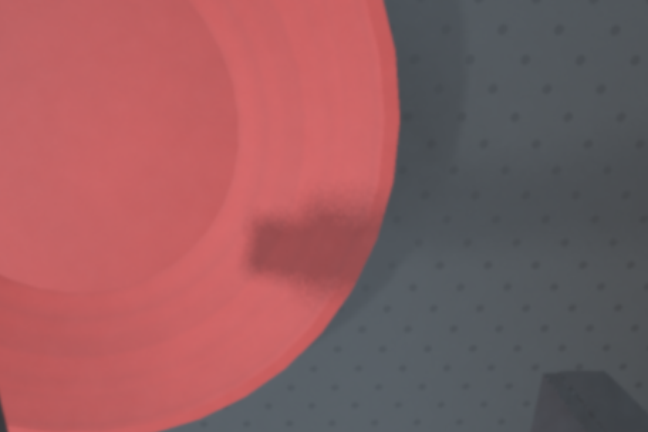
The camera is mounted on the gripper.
After a 0.1 m push forward along its pointing axis, is the end effector still shy of the plate at pixel (x=64, y=149)? Answer yes or no.
Answer: no
Quick one: fingertip distance to the spot at (x=300, y=385)? In metres, please.
Answer: 0.085
How much lateral travel brings the tool tip in line with the plate at pixel (x=64, y=149)? In metres, please.
Answer: 0.047 to the left
Up or down, and how much, to bring the fingers in line with the plate at pixel (x=64, y=149) in the wrist camera picture? In metres, please.
Answer: 0.025 up
